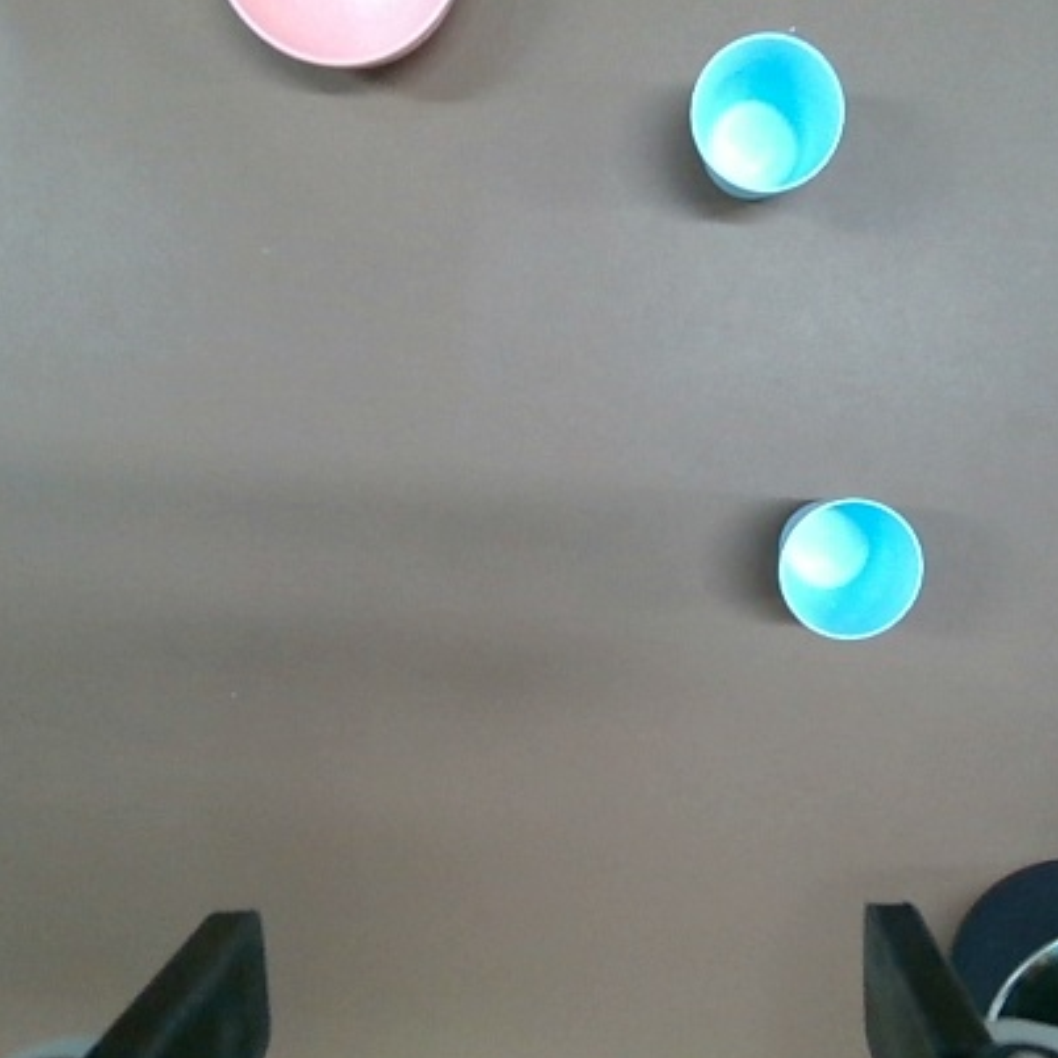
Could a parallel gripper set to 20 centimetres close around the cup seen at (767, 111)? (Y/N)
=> Y.
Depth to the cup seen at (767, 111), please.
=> Approximately 57.7 centimetres.
